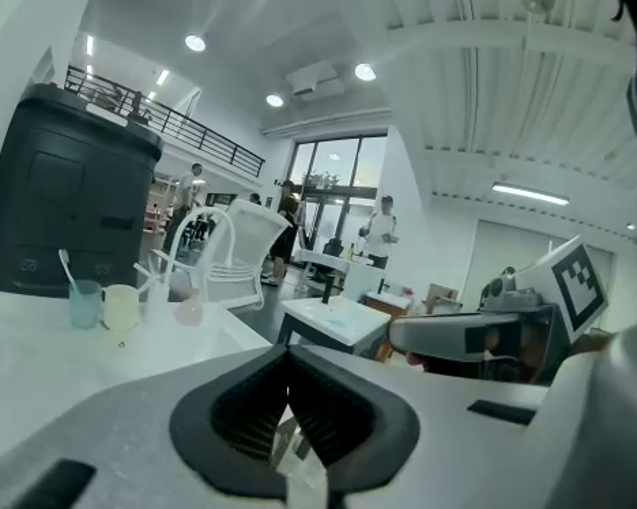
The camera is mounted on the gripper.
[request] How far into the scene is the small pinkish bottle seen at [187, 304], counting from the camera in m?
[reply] approximately 0.52 m
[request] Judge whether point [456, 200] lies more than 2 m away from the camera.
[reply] yes
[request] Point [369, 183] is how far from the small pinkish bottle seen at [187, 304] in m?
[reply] approximately 5.42 m
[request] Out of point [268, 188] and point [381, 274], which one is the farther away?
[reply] point [268, 188]
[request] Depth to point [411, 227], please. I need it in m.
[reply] approximately 4.51 m
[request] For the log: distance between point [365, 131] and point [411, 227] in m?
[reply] approximately 2.87 m
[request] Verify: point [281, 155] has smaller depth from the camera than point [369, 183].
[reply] no
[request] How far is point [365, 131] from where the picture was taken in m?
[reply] approximately 5.06 m
